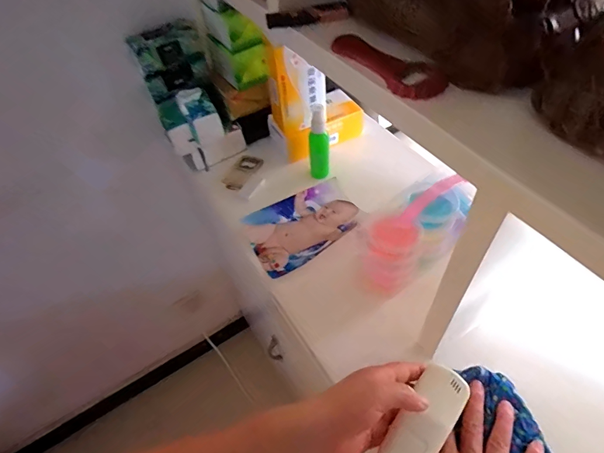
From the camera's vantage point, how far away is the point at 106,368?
1161 mm

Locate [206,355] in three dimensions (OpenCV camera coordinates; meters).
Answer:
(-0.344, 0.464, 1.400)

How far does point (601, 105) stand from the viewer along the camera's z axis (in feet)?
0.752

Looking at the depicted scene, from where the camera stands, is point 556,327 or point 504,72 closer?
point 504,72

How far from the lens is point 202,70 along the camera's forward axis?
64.8 cm

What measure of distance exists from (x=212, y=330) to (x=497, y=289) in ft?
3.404

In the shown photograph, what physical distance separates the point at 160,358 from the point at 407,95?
1.193 m

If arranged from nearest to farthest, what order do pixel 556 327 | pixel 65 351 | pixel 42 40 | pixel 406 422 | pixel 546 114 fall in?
pixel 546 114, pixel 406 422, pixel 556 327, pixel 42 40, pixel 65 351

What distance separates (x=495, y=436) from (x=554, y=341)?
14.8 cm

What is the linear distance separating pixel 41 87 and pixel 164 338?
0.808 metres

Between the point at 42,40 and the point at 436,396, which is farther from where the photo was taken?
the point at 42,40

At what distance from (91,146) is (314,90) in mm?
415

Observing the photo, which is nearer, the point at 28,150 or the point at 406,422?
the point at 406,422

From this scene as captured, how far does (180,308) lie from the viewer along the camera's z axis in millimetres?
1180

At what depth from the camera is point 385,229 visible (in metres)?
0.479

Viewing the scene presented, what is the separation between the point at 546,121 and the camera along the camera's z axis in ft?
0.848

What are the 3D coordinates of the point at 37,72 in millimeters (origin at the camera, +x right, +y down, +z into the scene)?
(-400, -233, 588)

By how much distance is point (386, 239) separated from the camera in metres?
0.481

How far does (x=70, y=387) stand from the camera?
3.700ft

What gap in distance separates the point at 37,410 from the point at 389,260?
46.07 inches

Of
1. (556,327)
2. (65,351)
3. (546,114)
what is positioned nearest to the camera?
(546,114)

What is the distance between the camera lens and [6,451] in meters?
1.106

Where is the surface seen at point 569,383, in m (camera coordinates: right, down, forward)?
(0.300, 0.176, 0.437)
